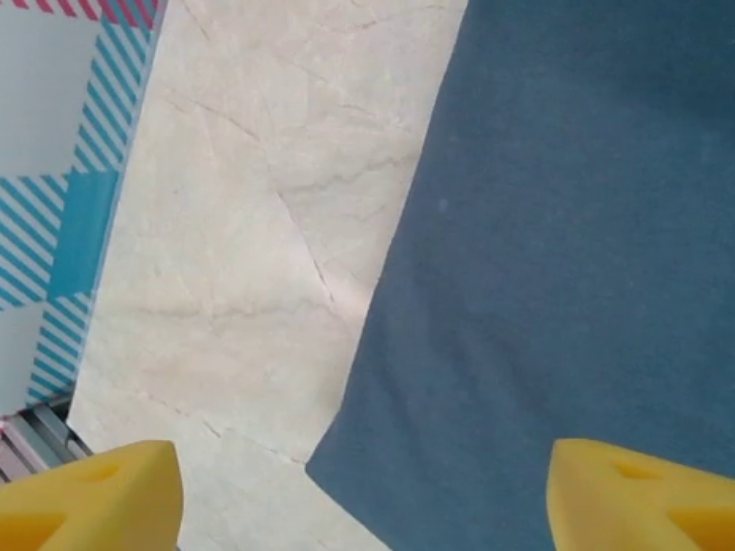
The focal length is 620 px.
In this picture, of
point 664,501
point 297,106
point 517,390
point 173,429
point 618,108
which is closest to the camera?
point 664,501

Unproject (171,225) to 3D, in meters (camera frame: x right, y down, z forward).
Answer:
(-0.091, -0.023, 0.288)

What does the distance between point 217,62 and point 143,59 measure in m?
0.109

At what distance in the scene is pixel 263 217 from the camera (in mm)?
256

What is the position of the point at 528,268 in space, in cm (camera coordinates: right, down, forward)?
(5.0, -0.2, 19.3)

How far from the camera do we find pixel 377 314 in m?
0.223

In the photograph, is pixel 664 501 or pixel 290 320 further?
pixel 290 320

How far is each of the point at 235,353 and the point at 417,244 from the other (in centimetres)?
11.3

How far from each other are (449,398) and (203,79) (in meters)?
0.166

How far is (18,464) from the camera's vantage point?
408 mm

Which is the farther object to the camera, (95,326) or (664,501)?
(95,326)

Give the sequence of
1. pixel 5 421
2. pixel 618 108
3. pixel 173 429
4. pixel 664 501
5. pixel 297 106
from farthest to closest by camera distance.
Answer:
pixel 5 421 > pixel 173 429 > pixel 297 106 > pixel 618 108 > pixel 664 501

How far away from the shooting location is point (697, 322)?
17.5 cm

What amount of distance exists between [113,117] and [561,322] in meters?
0.275

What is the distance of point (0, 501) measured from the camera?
0.072 metres

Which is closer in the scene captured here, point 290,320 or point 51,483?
point 51,483

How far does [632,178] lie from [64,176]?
0.297 m

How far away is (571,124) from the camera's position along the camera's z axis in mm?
180

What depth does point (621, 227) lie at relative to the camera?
0.180 m

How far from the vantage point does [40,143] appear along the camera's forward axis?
31.9 cm

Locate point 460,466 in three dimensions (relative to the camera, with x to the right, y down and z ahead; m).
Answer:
(0.032, 0.065, 0.217)

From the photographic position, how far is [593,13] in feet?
0.551
